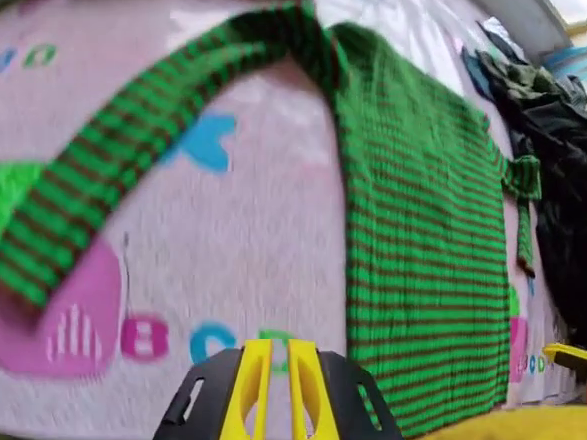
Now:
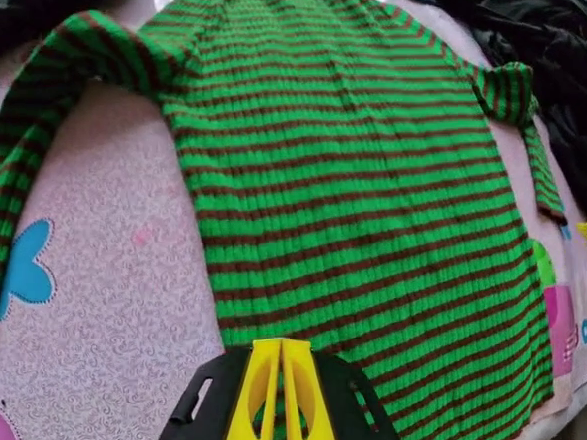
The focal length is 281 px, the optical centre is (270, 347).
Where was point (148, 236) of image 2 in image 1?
[312, 171]
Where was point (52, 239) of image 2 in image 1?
[238, 132]
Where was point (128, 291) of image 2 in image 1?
[291, 198]
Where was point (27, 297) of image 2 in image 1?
[202, 161]
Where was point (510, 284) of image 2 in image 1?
[493, 309]
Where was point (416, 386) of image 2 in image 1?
[435, 346]
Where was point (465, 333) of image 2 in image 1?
[464, 326]
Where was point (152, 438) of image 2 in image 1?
[271, 316]
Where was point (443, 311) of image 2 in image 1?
[455, 307]
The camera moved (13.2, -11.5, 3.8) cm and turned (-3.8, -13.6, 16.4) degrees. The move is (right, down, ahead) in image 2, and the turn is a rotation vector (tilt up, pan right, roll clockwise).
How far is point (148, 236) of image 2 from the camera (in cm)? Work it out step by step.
Match in image 1: (312, 171)
Lens distortion: too large to triangulate
Depth ≈ 17.9 cm
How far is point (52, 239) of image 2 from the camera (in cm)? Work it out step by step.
Match in image 1: (238, 132)
Lens distortion: too large to triangulate
Depth ≈ 16.8 cm
